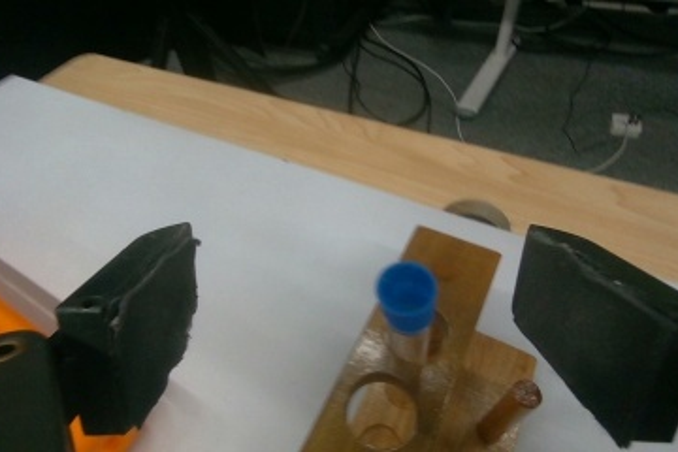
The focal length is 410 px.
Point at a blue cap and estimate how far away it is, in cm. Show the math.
Pixel: (407, 281)
Opposite edges: (406, 262), (406, 332)
Apparent size = 332 - 262 = 70 px
Physical size ≈ 1.9 cm
Distance from the camera = focal length × physical size / apparent size = 410 × 1.9 / 70 = 11.1 cm
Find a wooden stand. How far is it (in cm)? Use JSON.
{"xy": [437, 394], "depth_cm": 12.9}
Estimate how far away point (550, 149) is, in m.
1.18
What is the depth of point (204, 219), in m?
0.31
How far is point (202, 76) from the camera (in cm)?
152.8
